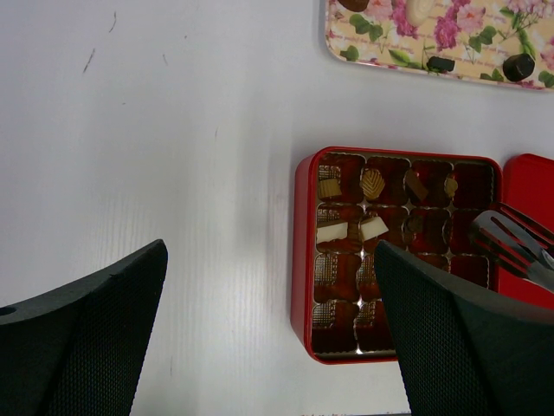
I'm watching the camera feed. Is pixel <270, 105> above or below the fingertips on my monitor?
above
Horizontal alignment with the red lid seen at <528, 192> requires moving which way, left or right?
right
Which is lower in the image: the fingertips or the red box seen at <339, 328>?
the red box seen at <339, 328>
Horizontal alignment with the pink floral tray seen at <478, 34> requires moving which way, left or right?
right
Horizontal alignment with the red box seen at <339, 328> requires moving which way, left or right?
right
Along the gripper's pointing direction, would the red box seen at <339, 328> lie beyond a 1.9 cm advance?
yes
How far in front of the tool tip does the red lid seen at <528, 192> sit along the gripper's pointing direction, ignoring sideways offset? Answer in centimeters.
17.1
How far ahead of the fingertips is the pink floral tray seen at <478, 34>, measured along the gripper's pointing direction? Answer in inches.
11.6
